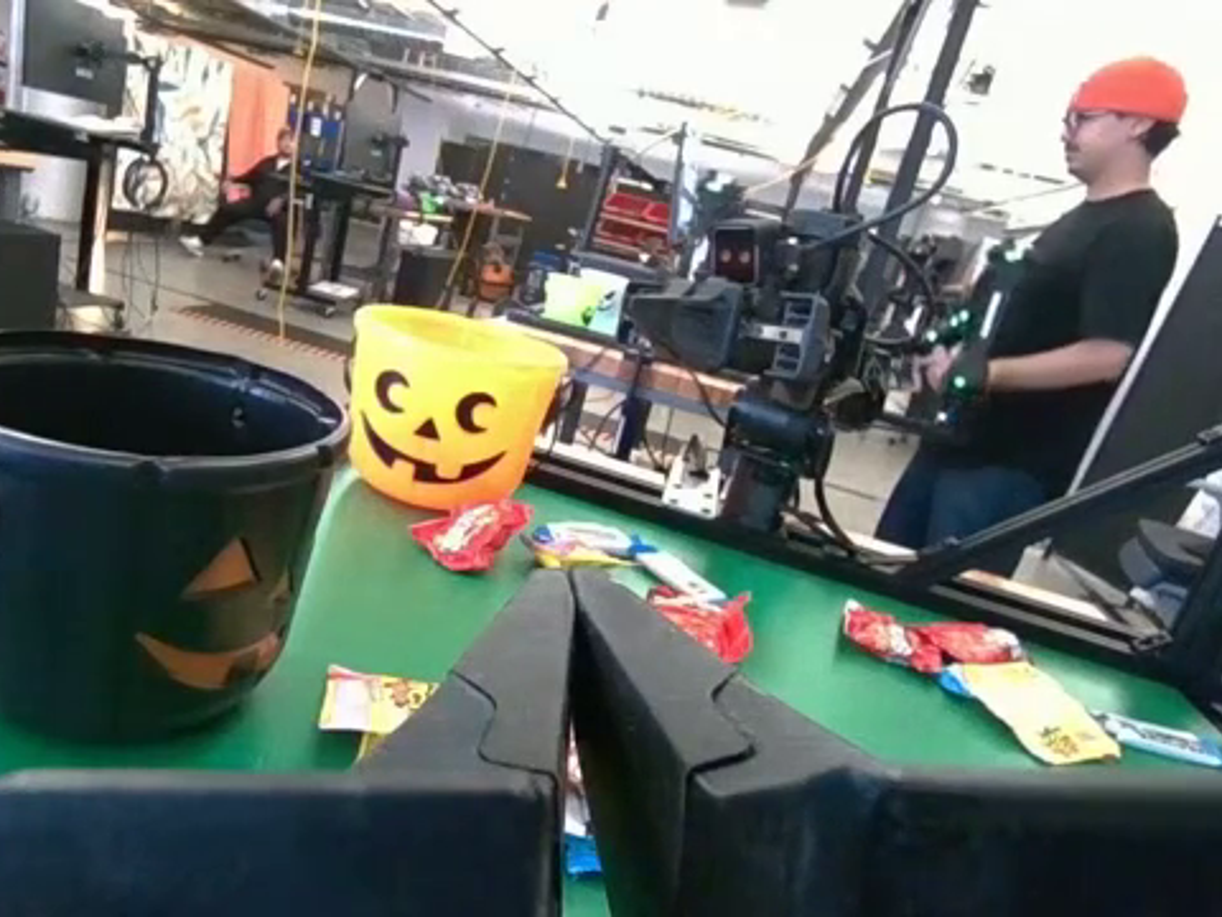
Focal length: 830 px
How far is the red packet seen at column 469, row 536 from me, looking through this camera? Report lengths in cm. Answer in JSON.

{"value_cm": 57.7}

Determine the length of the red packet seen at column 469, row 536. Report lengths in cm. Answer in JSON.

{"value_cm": 7.5}

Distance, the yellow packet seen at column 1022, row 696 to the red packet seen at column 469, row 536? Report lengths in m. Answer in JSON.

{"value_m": 0.395}

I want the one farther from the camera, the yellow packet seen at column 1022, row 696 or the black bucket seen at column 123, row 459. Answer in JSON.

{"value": "yellow packet"}

